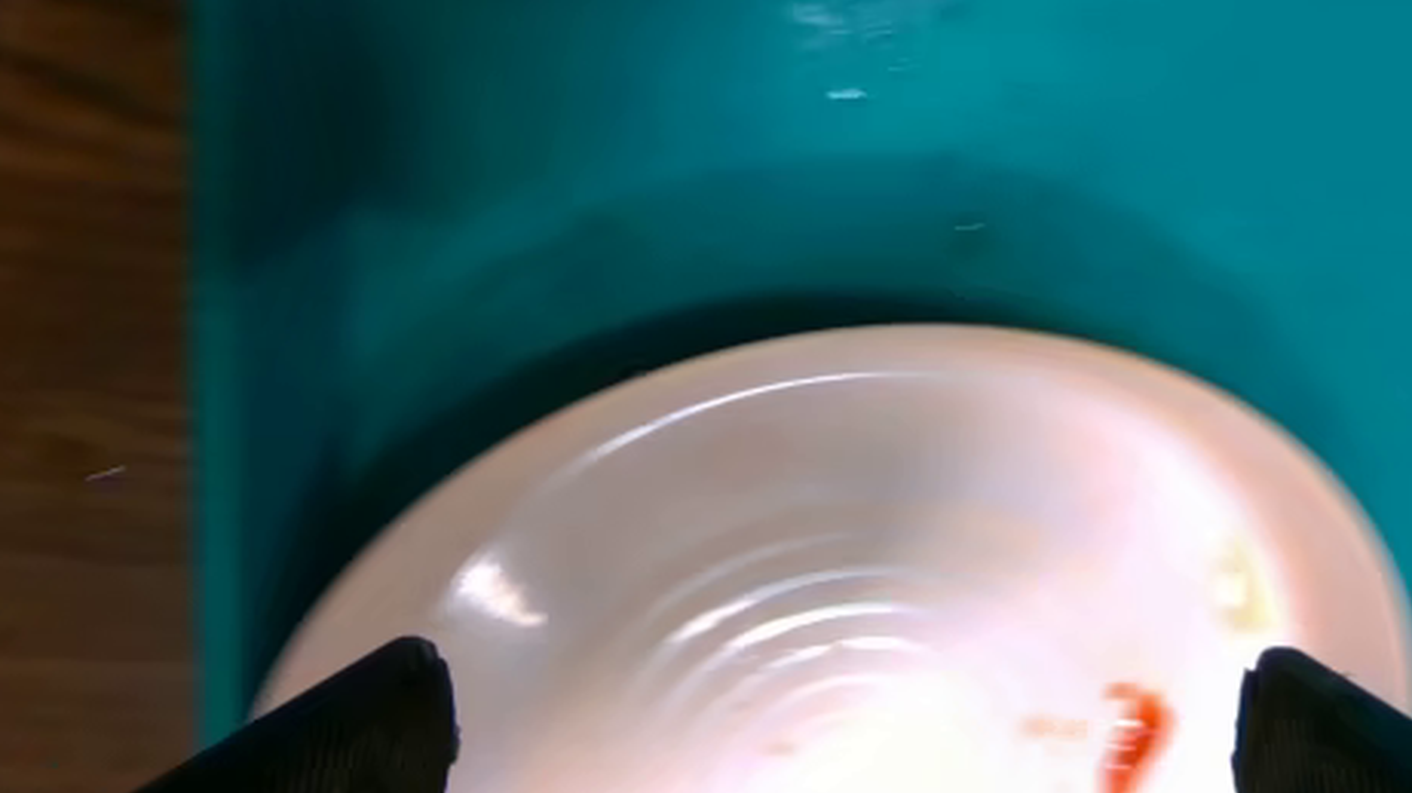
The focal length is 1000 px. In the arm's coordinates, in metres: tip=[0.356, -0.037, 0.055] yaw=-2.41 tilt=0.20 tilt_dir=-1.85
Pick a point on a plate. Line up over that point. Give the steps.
Plate: pixel (797, 586)
Going straight down, the gripper lands at: (777, 450)
Gap right in the image ~ 0.003 m
Gap up in the image ~ -0.027 m
Image right, in the arm's axes = (cos(yaw), sin(yaw)) = (cos(-2.41), sin(-2.41)) = (-0.744, -0.668)
Image up, in the arm's axes = (-sin(yaw), cos(yaw)) = (0.668, -0.744)
Move = gap right * image right + gap up * image up = 0.003 * (-0.744, -0.668) + (-0.027) * (0.668, -0.744) = (-0.020, 0.018) m
Goal = tip + move = (0.356, -0.037) + (-0.020, 0.018) = (0.336, -0.019) m
Length of the move = sqrt((-0.020)**2 + 0.018**2) = 0.027 m
Lined up already (within 0.02 m)? 0.027 >= 0.02, so no
